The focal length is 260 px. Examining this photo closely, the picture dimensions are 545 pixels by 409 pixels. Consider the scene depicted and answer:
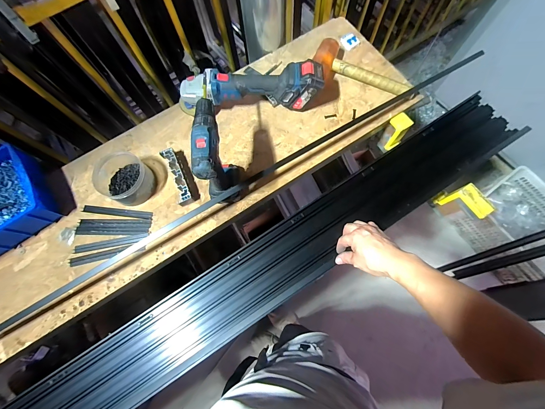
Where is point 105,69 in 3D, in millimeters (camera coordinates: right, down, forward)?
(-585, -472, 913)

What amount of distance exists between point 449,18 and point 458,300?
90.95 inches

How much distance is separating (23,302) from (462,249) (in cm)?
190.6

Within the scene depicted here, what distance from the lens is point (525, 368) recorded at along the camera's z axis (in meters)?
0.28

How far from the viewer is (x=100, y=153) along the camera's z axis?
0.70 m

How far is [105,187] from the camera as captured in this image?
0.66 m

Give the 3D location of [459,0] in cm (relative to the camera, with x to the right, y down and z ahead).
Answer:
(126.1, -137.8, 176.1)

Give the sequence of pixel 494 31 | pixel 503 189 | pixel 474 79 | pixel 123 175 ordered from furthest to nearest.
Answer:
pixel 503 189, pixel 474 79, pixel 494 31, pixel 123 175

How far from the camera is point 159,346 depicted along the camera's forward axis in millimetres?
551

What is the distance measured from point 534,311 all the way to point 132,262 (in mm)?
1573

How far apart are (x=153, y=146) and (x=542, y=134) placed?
5.495 feet

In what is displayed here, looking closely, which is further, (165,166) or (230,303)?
(165,166)

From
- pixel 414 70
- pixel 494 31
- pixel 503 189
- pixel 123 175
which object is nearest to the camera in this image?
pixel 123 175

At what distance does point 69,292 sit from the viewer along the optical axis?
589 mm

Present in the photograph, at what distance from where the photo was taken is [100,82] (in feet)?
2.91

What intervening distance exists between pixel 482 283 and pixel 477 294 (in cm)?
147.0

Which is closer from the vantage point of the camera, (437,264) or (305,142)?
(305,142)

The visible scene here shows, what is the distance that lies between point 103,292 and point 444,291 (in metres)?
0.67

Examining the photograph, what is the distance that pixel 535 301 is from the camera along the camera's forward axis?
3.674ft

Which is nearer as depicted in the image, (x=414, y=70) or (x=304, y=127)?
(x=304, y=127)

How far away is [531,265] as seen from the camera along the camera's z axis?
49.32 inches

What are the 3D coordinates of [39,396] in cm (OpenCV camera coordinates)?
(-47.0, 38.6, 52.6)

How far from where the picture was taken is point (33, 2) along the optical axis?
0.54 metres
